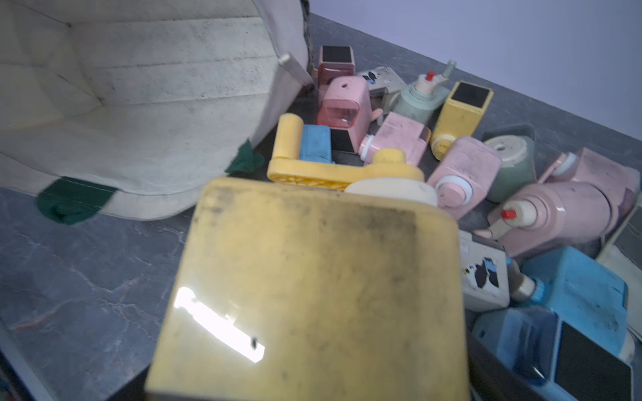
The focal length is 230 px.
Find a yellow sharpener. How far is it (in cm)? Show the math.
Position in the image: (466, 103)
Endpoints: (441, 111), (474, 130)
Size in pixels = √((474 - 441)² + (130 - 111)²) = 38 px
Actual size ≈ 4.7 cm
Depth = focal length × actual size / size in pixels = 230 × 4.7 / 38 = 28.4 cm
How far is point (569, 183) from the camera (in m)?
0.225
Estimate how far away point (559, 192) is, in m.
0.215
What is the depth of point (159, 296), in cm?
22.9
